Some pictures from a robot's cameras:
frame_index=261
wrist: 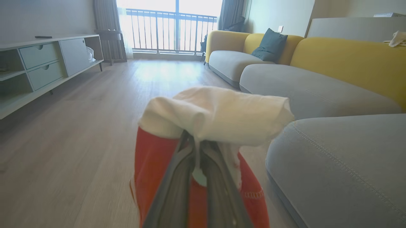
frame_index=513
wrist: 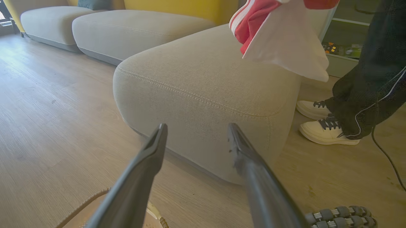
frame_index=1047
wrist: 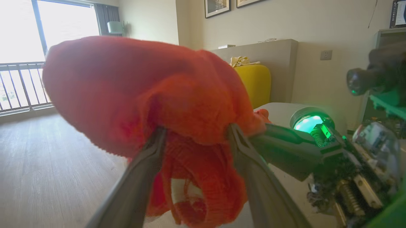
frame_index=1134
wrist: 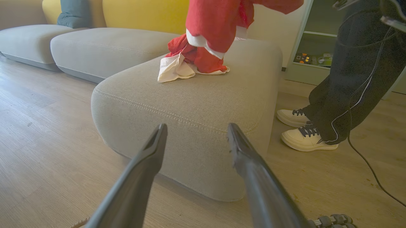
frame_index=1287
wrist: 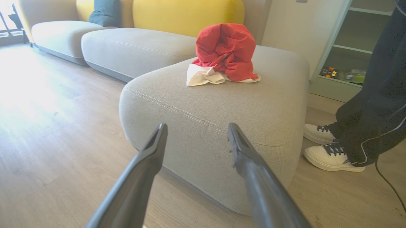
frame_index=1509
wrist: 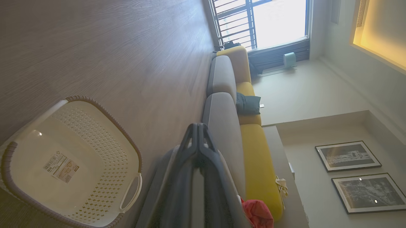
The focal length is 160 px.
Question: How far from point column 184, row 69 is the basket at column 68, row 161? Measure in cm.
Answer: ~119cm.

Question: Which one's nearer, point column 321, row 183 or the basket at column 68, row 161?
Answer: The basket at column 68, row 161.

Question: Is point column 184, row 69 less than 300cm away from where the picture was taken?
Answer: Yep.

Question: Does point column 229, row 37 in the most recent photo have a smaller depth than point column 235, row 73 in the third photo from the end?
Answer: Nope.

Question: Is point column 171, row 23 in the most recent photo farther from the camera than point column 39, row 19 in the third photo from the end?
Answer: Nope.

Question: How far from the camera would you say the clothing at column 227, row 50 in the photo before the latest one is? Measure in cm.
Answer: ~45cm.

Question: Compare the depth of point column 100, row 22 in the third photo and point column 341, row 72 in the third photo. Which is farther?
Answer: Point column 100, row 22 in the third photo.

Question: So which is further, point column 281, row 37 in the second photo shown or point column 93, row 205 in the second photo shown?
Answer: Point column 93, row 205 in the second photo shown.

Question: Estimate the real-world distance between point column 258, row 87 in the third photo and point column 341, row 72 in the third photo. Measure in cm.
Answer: ~74cm.

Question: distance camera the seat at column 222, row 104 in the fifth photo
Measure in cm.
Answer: ~40cm.

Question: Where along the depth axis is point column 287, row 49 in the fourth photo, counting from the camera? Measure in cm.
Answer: ~143cm.

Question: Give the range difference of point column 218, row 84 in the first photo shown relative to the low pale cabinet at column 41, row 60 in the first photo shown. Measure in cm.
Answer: ~100cm.

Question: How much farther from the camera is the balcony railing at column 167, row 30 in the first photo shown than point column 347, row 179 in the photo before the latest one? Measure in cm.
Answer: 263cm.

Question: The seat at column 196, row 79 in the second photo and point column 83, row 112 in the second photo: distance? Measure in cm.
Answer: ~77cm.

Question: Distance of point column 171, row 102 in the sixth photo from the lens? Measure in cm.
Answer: ~112cm.

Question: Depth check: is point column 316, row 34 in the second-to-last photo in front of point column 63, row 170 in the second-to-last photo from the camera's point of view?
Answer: Nope.

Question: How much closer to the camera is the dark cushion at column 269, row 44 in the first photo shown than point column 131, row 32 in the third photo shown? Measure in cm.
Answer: 114cm.

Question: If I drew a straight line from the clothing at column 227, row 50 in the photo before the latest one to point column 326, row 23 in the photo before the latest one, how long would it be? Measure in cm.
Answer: ~132cm.

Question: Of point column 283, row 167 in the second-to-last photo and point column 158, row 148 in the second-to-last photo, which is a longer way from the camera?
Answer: Point column 283, row 167 in the second-to-last photo.

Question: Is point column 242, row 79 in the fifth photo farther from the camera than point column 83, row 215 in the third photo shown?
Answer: Nope.

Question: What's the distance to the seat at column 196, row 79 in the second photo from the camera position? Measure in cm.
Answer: ~40cm.

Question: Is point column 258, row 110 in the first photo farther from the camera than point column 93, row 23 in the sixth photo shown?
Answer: Nope.

